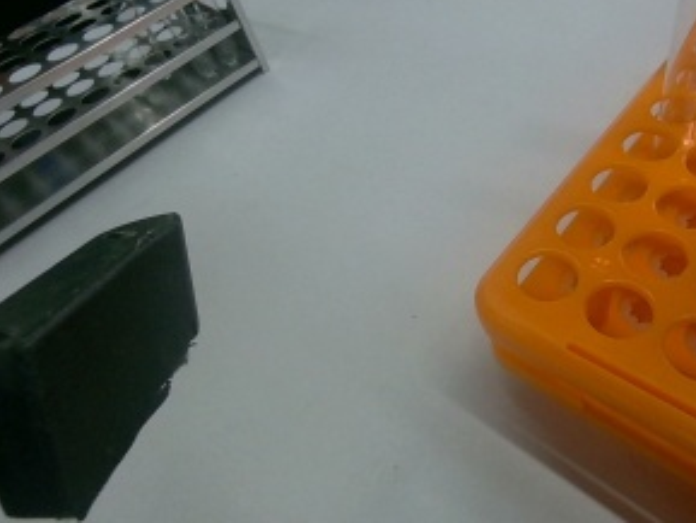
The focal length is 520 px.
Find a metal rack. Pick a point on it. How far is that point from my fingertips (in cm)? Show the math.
Where the fingertips would meet: at (454, 274), depth: about 11.2 cm
Metal rack: at (30, 116), depth: about 31.6 cm
Forward = object depth - fingertip depth = 31.6 - 11.2 = 20.4 cm
Right of the fingertips: about -24.2 cm
Down from the fingertips: about -8.0 cm
Total distance = sqrt(forward^2 + right^2 + down^2) = sqrt(20.4^2 + (-24.2)^2 + (-8.0)^2) = 32.6 cm
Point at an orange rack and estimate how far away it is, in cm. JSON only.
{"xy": [596, 288], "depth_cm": 15.0}
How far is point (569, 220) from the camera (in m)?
0.172
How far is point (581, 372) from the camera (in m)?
0.139
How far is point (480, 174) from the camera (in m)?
0.262
